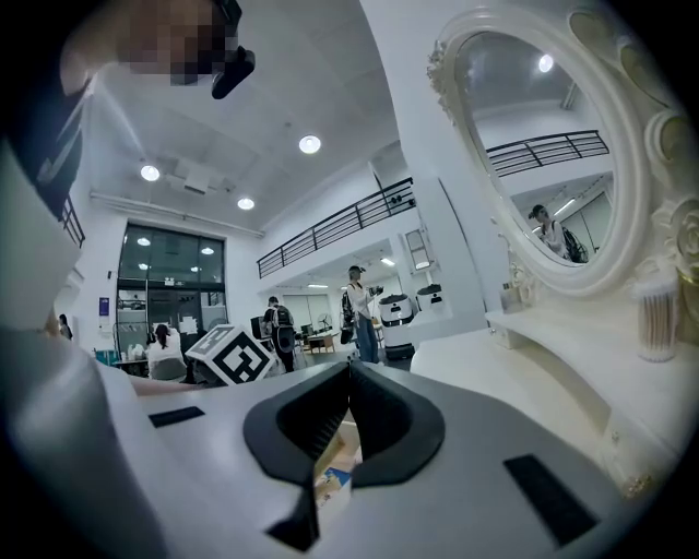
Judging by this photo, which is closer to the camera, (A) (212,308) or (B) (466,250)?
(B) (466,250)

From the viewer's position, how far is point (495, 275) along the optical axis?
66.8cm

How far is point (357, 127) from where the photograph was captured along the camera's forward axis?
10.344 feet

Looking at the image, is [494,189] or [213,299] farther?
[213,299]

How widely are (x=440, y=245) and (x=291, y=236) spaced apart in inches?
184.07

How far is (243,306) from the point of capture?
184.44 inches

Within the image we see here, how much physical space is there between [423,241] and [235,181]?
5.035m

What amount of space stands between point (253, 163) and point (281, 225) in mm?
2167

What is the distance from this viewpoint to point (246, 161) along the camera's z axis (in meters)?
3.283

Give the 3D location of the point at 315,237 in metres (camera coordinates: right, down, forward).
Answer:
(-0.960, -1.172, 4.412)

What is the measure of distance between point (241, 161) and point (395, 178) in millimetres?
4062

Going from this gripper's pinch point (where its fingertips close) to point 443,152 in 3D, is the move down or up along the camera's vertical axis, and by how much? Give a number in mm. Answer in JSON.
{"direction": "up", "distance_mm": 803}

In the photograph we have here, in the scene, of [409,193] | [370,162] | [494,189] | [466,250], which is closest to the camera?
[494,189]

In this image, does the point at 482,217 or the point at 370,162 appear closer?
the point at 482,217

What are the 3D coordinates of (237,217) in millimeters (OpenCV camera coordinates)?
(-3868, -2145, 4858)

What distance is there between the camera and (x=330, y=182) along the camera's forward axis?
4466mm

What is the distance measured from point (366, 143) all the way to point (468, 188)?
4.211 metres

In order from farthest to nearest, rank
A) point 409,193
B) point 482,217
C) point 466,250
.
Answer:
1. point 409,193
2. point 466,250
3. point 482,217

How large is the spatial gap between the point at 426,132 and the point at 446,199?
1.699 ft

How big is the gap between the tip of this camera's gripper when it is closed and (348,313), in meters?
2.269

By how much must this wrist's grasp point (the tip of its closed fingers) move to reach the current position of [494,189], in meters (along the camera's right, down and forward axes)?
(0.469, -0.344, 0.284)

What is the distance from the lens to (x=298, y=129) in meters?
2.958

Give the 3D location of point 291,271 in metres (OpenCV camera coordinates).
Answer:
(-1.745, -0.258, 4.732)

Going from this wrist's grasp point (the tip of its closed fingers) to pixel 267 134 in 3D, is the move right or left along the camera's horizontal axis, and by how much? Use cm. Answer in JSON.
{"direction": "left", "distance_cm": 191.9}

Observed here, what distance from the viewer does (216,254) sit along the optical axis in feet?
15.088

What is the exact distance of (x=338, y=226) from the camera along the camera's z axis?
4.105 m

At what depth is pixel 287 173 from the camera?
3.948 m
